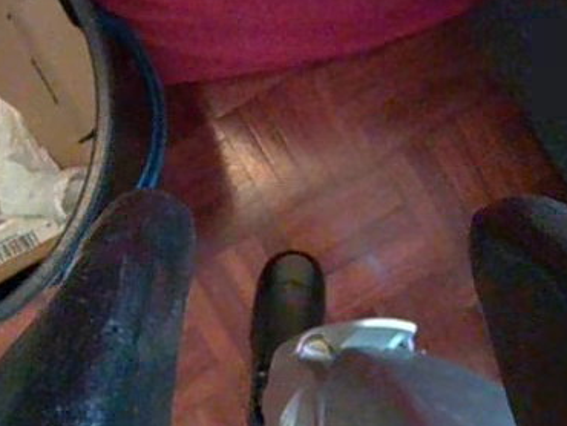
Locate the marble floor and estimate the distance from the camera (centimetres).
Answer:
I can't spot any marble floor.
